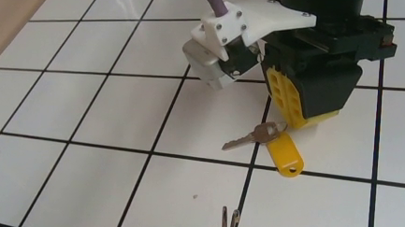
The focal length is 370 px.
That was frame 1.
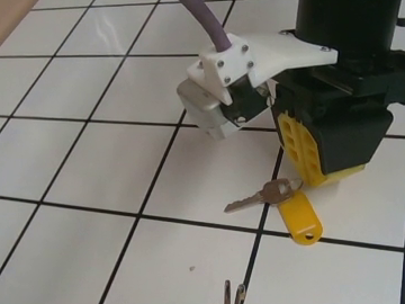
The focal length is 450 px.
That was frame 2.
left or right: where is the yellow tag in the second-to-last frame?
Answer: right
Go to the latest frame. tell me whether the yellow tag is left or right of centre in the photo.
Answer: right
